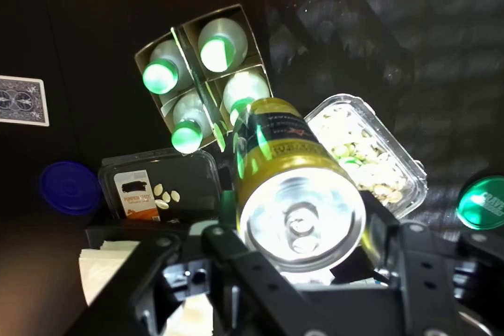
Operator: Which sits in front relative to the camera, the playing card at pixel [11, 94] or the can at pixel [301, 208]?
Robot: The can.
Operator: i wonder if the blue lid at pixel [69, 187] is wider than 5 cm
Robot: Yes.
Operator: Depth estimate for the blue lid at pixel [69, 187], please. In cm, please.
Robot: 51.7 cm.
